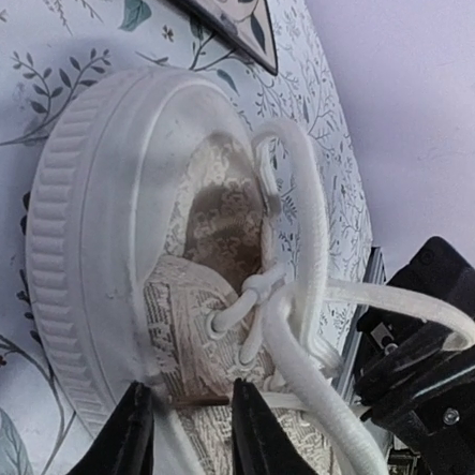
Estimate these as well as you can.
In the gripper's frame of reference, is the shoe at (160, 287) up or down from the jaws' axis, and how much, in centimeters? You'd move 2.9cm up.
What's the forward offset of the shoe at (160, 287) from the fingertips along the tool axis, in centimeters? 1.4cm ahead.
